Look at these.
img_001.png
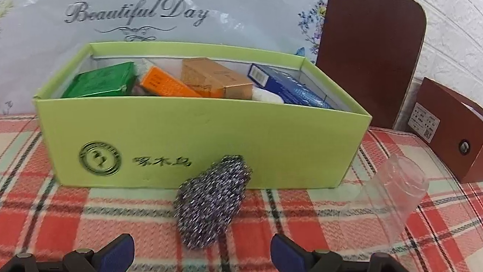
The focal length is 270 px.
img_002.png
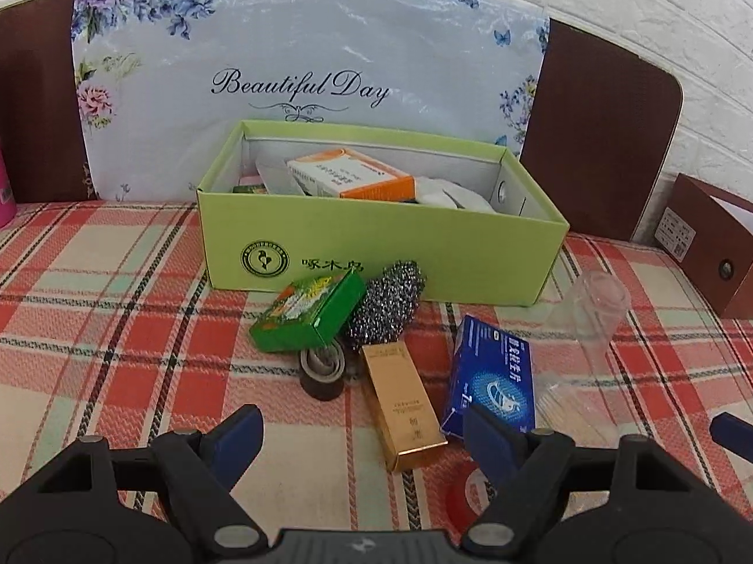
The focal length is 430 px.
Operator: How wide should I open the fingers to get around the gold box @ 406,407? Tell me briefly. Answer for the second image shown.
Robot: Somewhere near 0.033 m.
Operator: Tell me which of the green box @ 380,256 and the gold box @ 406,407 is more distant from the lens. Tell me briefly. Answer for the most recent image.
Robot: It would be the green box.
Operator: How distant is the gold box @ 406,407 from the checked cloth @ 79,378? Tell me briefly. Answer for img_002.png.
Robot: My estimate is 0.220 m.
